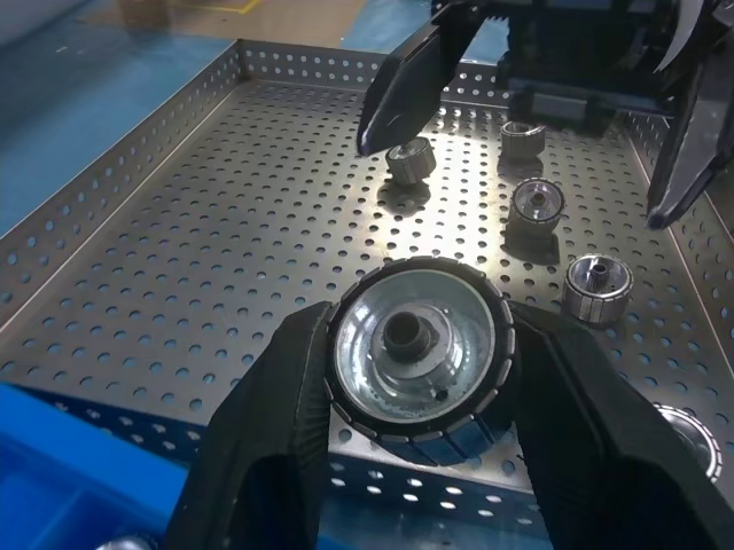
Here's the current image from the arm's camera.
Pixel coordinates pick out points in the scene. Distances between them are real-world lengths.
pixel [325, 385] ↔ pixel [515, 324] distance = 39 millimetres.
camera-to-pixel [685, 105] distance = 123 millimetres.
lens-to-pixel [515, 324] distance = 89 millimetres.
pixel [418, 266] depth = 96 millimetres.
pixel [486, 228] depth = 313 millimetres.
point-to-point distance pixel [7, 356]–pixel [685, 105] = 319 millimetres.
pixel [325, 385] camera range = 87 millimetres.
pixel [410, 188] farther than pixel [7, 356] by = 104 millimetres.
